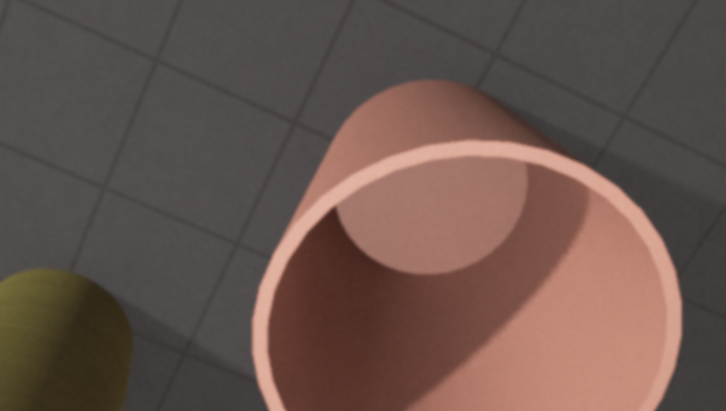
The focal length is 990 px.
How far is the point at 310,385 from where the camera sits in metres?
0.233

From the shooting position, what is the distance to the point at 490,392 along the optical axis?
25.7cm

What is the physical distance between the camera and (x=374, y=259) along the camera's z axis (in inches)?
11.97

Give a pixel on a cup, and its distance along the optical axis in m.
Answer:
(462,309), 0.289 m

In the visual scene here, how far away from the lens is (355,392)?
0.248m

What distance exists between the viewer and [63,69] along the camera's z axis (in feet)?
0.932

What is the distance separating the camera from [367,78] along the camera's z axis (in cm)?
28.7

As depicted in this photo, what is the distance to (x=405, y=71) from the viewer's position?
0.940ft

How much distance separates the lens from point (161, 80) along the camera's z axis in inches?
11.25
